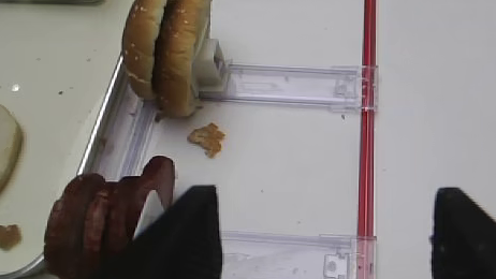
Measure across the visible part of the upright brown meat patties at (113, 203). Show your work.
Real span ≈ 8.4 cm
Opposite edges: (44, 252), (173, 162)
Apparent span = √((173 - 44)² + (252 - 162)²) = 157 px
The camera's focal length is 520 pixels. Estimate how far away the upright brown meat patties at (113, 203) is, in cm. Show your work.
Depth = focal length · real span / apparent span = 520 · 8.4 / 157 = 27.8 cm
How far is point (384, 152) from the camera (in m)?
0.37
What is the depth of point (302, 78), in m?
0.41
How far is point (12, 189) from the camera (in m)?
0.35
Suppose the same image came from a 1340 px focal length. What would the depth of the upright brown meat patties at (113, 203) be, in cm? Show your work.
Depth = focal length · real span / apparent span = 1340 · 8.4 / 157 = 71.7 cm
